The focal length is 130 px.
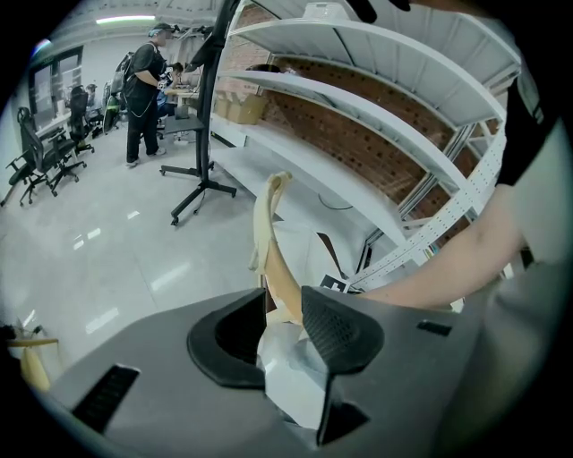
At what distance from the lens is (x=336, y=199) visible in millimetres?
1281

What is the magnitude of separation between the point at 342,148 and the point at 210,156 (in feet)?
4.531

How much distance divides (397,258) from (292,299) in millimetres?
794

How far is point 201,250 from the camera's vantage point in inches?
31.68

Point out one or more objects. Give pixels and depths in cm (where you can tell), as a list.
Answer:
- backrest (282, 275): 17.1 cm
- black stand (203, 175): 98.5 cm
- person (144, 90)

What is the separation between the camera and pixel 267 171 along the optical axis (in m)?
1.396

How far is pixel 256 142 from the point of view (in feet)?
5.179

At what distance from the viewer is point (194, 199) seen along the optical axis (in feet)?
3.414

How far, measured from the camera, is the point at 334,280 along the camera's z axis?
0.884 feet

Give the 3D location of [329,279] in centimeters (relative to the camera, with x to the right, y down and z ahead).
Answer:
(9.4, 11.8, 27.3)

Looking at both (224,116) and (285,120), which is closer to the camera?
(224,116)

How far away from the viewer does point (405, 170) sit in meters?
0.879

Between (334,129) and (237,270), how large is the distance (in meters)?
1.435

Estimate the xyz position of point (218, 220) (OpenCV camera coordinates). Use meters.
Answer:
(-0.518, -0.035, 0.997)

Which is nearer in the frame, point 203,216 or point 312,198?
point 203,216

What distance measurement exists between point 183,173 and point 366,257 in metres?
1.870

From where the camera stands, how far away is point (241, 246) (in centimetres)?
92.5

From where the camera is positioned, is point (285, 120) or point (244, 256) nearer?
point (244, 256)
